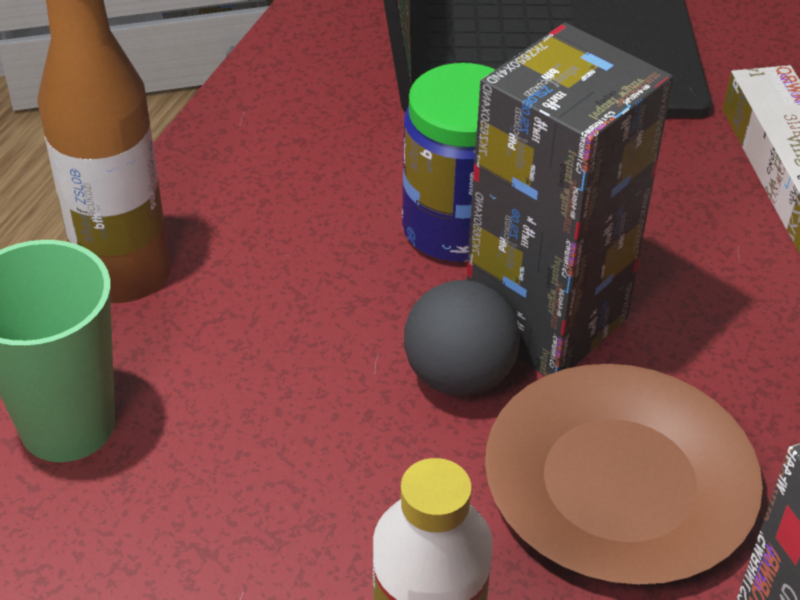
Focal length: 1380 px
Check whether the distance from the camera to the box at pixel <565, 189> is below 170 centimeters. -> yes
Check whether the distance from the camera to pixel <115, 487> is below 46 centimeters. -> no
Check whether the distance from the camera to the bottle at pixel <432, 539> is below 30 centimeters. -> no
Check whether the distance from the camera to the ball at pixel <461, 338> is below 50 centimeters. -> no
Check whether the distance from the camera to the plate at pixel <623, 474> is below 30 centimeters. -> no
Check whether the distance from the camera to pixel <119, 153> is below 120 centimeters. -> yes
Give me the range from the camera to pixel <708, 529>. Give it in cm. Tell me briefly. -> 72.8 centimeters or so.
